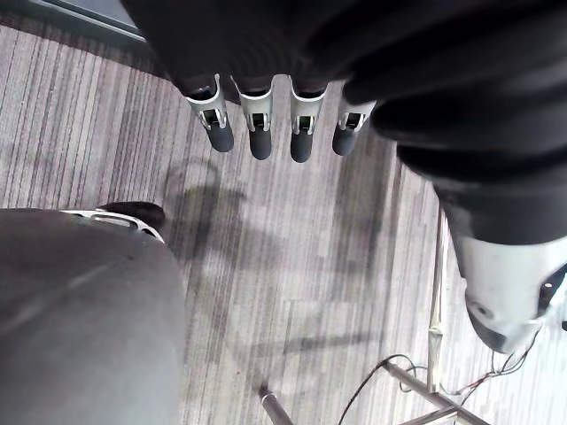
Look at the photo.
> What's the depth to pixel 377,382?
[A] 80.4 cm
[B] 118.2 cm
A
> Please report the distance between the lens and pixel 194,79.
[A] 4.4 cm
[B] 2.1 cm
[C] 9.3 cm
C
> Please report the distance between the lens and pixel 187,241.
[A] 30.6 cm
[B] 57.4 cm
B
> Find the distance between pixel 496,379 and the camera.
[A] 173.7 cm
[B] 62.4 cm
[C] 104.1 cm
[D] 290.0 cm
C
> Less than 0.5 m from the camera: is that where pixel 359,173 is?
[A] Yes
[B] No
B
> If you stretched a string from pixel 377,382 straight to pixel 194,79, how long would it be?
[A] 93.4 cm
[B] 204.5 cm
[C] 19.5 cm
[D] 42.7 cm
A
